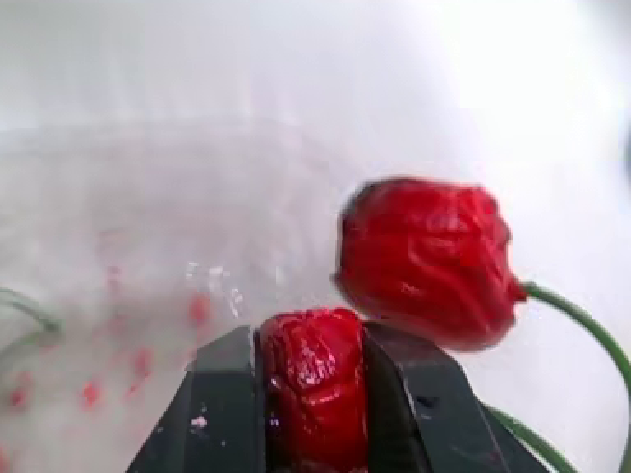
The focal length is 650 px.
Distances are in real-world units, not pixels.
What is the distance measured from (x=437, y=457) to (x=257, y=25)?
0.239 metres

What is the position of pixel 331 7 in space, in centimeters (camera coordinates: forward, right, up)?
(29.6, 0.6, 10.1)

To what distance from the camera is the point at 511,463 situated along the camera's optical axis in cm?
6.7

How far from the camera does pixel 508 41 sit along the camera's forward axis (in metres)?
0.339

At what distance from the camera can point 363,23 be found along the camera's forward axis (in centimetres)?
30.1

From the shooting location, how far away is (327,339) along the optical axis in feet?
0.293

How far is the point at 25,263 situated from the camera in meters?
0.195

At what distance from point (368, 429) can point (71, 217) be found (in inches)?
6.07

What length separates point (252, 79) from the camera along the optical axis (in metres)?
0.262

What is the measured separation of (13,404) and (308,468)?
0.130m

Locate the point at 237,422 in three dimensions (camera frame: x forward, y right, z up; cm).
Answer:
(6.9, -0.9, -2.0)

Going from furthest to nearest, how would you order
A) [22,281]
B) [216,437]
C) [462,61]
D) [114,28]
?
[462,61] > [114,28] > [22,281] > [216,437]

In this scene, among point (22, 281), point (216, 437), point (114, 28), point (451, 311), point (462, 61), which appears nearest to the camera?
point (216, 437)

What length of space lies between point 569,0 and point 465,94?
11.2cm

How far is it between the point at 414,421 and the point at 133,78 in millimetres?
203

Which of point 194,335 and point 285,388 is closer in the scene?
point 285,388

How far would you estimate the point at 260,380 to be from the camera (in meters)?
0.079

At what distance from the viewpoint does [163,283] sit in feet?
0.694

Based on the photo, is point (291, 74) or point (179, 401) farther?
point (291, 74)

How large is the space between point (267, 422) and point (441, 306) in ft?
0.137

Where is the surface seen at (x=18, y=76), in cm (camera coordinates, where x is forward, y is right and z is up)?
(22.1, -10.3, 5.6)

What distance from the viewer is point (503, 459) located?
2.64 inches
